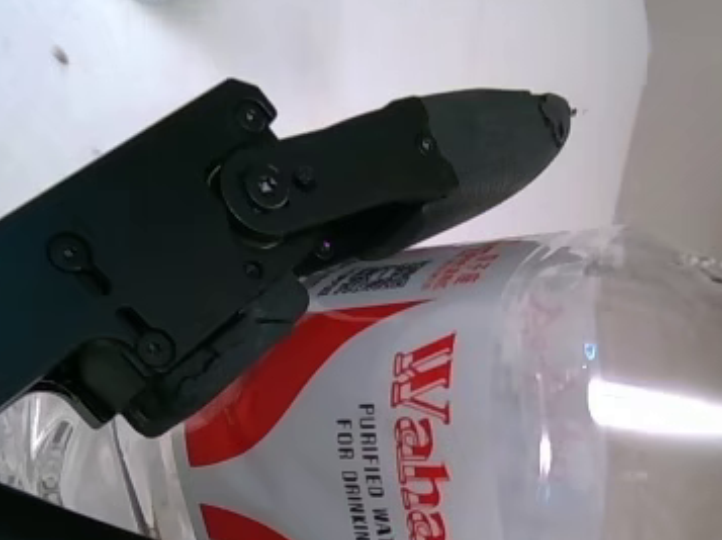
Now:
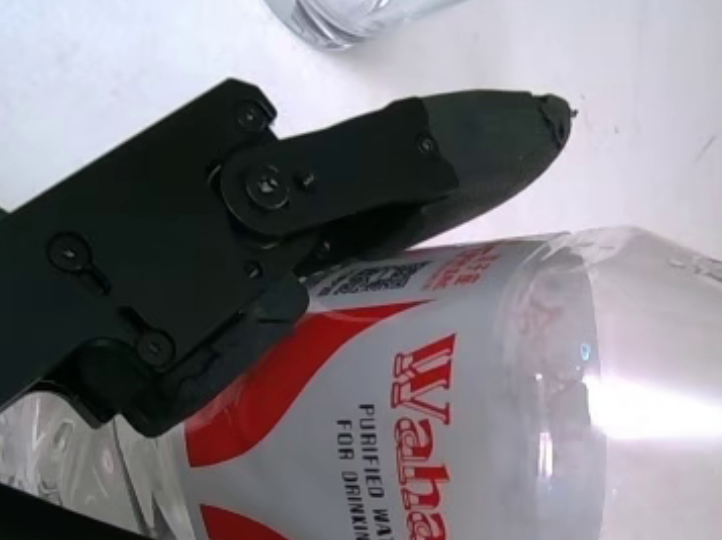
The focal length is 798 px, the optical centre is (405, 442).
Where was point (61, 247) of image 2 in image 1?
on the gripper
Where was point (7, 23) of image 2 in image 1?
out of view
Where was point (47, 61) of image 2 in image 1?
out of view
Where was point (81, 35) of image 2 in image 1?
out of view
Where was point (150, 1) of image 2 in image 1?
out of view
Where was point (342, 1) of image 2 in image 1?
out of view
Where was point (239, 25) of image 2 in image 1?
out of view
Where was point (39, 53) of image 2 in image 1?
out of view
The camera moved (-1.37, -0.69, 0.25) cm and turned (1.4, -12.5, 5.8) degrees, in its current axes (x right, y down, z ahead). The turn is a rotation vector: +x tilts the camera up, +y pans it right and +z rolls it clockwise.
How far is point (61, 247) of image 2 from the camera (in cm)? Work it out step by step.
Same point in image 1: it moves with the camera, so can't triangulate
Depth ≈ 7.2 cm
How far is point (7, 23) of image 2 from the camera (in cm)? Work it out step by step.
Same point in image 1: out of view, so can't triangulate
Depth ≈ 18.3 cm
